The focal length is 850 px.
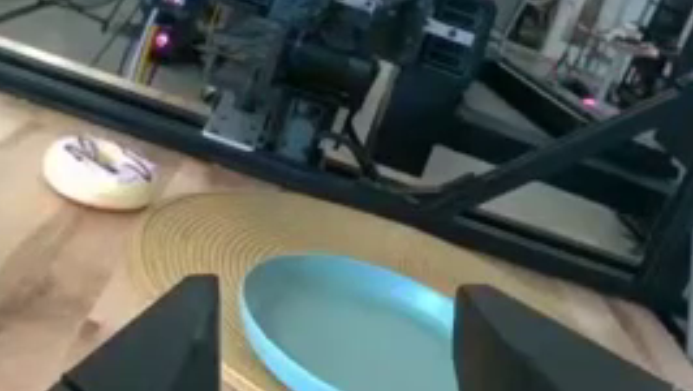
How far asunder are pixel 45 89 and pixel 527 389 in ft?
2.221

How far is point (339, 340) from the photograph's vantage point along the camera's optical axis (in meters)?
0.495

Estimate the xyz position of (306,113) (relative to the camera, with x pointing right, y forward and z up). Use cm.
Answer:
(-3.7, 73.1, 7.1)

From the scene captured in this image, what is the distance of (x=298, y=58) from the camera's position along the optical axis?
0.701 metres

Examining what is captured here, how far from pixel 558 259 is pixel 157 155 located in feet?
1.239

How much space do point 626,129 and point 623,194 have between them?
227 millimetres

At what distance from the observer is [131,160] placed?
58.3 cm

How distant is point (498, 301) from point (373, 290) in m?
0.461

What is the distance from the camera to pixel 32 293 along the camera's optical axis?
1.404 feet

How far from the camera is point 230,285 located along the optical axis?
1.663 ft

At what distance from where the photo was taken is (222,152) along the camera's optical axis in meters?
0.726

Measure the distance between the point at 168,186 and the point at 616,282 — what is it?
16.86 inches

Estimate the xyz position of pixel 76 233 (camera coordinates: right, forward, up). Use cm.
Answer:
(-16.3, 49.8, -2.3)

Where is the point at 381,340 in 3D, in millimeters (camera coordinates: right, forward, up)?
(20, 512, -86)

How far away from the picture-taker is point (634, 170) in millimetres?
1021

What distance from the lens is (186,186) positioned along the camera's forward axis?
25.85 inches

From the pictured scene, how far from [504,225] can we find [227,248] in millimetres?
343

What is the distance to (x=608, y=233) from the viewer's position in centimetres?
89.2

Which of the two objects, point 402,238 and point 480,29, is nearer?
point 480,29
